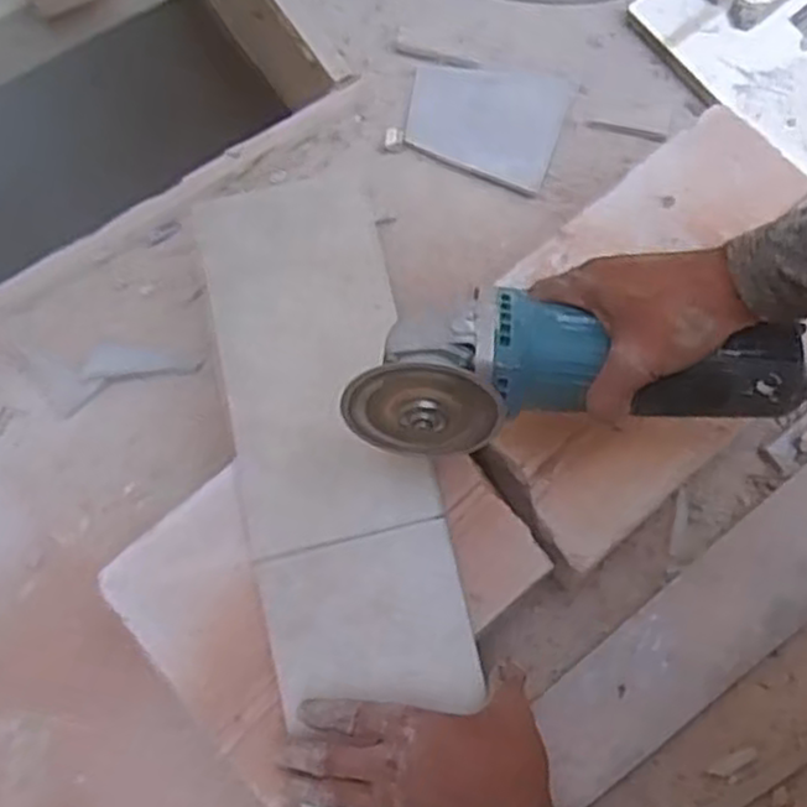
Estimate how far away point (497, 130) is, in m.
0.753
